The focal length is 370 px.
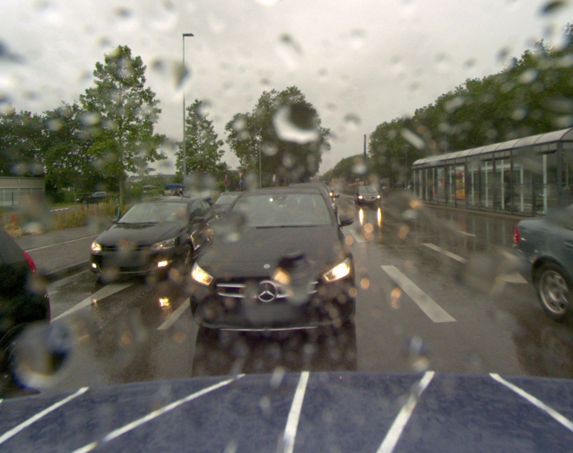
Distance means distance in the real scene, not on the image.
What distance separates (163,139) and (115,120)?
8.25 feet

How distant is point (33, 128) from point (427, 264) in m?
67.3

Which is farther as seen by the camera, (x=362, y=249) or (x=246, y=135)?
(x=246, y=135)

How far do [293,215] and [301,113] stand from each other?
204ft

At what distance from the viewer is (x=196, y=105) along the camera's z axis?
30.4 m

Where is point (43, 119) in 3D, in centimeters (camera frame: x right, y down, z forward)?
(-3664, -1634, 5676)

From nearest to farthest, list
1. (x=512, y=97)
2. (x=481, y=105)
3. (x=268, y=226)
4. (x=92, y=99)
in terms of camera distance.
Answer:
1. (x=268, y=226)
2. (x=92, y=99)
3. (x=512, y=97)
4. (x=481, y=105)

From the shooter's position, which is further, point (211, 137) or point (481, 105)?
point (481, 105)

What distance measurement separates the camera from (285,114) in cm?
5742

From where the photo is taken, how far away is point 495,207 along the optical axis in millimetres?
15671

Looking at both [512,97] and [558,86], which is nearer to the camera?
[558,86]

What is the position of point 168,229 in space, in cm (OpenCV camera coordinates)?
(-223, 3, 727)

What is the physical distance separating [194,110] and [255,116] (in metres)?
34.7

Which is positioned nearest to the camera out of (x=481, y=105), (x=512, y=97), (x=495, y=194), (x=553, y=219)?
(x=553, y=219)

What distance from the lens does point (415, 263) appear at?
757 centimetres

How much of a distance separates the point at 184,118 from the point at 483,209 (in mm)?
19519

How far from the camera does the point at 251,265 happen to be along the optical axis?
375cm

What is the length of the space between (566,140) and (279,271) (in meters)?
12.4

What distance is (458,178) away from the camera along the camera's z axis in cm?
1950

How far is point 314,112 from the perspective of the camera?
62232 millimetres

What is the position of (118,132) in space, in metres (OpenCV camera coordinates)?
(-8.23, -4.65, 18.27)

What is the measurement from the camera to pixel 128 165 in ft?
64.4

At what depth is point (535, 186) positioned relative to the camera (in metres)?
12.8
